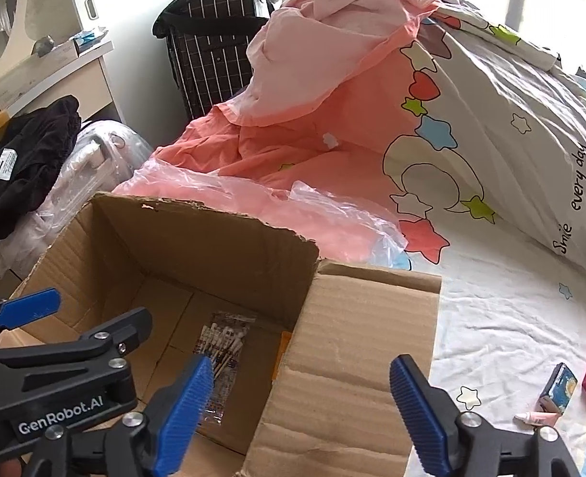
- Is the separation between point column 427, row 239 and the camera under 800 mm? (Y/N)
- Y
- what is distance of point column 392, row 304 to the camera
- 157 mm or so.
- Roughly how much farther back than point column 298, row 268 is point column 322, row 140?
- It's 289 mm farther away.
